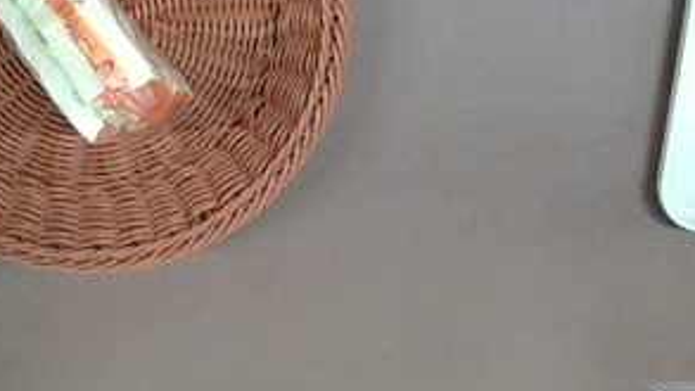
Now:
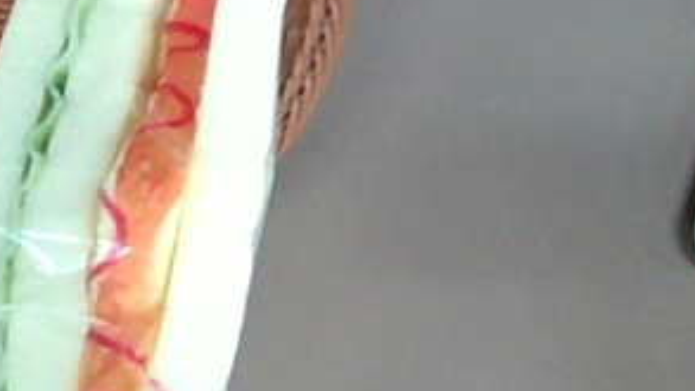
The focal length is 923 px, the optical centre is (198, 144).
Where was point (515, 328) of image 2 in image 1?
[524, 291]
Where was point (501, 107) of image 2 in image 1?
[483, 107]
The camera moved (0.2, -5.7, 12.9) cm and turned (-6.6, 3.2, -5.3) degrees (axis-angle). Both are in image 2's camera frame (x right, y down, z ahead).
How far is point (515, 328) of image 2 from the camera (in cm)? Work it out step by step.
In image 1: (524, 291)
Lens distortion: small
Without the rotation = (524, 291) rotated by (6.6, -3.2, 5.3) degrees = (454, 208)
Disparity in y = 208 - 328 = -120 px
Pixels from centre = 208 - 144 = 64 px
Depth = (focal length * move down - pixels from centre * move ahead) / disparity = (923 * (-5.7) - 64 * 12.9) / (-120) = (-5261.1 - 825.6) / (-120) = -6086.7 / (-120) = 50.7 cm
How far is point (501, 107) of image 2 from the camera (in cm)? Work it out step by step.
In image 1: (483, 107)
Lens distortion: small
Without the rotation = (483, 107) rotated by (6.6, -3.2, 5.3) degrees = (437, 25)
Disparity in y = 25 - 107 = -82 px
Pixels from centre = 25 - 144 = -119 px
Depth = (focal length * move down - pixels from centre * move ahead) / disparity = (923 * (-5.7) - (-119) * 12.9) / (-82) = (-5261.1 - (-1535.1)) / (-82) = -3726 / (-82) = 45.4 cm
